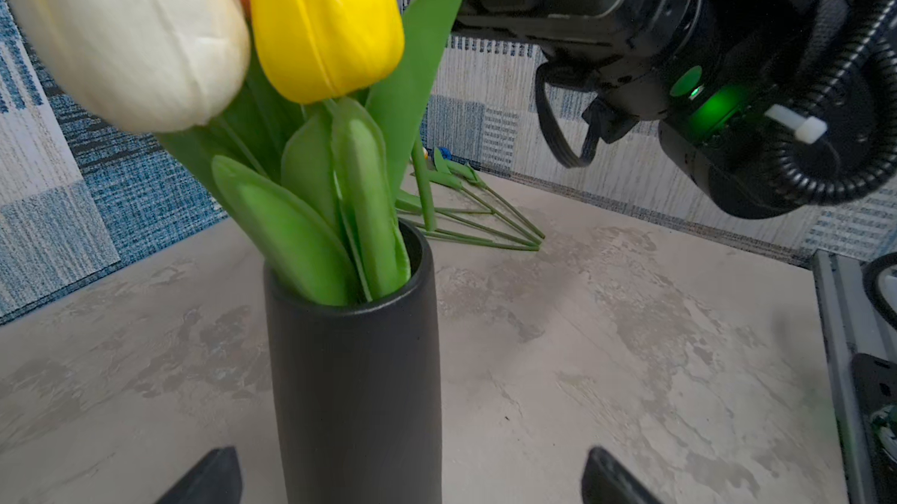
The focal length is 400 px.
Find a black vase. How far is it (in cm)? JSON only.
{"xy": [355, 363], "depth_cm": 14.8}
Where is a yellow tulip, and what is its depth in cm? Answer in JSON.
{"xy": [323, 1], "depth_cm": 8.0}
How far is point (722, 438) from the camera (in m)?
0.332
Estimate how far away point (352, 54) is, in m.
0.086
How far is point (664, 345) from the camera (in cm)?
41.3
